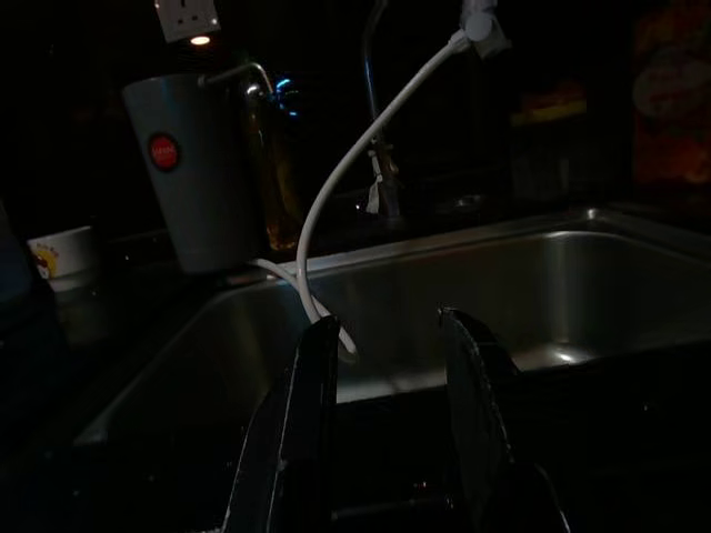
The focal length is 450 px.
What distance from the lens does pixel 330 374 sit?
0.278ft

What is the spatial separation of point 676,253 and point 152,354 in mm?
517

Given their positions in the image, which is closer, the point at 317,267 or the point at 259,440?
the point at 259,440

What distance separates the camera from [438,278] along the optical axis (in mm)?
598

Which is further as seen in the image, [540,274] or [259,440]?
[540,274]

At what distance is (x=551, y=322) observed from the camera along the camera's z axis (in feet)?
1.917

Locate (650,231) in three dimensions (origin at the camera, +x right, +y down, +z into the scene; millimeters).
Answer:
(322, -29, 486)

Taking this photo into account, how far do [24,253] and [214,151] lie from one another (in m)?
0.389

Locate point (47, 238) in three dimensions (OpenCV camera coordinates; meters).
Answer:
(-0.440, -0.028, 0.642)

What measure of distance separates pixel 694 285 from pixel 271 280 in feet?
1.534

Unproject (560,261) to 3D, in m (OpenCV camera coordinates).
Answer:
(0.263, 0.004, 0.572)

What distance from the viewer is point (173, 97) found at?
0.544 metres

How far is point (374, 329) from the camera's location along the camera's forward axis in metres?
0.610

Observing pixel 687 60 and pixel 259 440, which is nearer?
pixel 259 440

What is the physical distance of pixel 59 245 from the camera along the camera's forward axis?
2.127ft

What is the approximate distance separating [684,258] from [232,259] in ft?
1.671

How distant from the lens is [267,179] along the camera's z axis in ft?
2.047

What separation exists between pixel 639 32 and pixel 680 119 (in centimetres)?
11.6

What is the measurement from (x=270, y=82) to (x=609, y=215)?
45.1 cm

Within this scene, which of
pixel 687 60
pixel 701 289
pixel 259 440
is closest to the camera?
pixel 259 440

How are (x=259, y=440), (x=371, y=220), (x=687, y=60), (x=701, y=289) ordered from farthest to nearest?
(x=371, y=220), (x=687, y=60), (x=701, y=289), (x=259, y=440)

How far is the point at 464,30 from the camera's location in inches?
19.21

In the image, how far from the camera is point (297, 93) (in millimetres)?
664
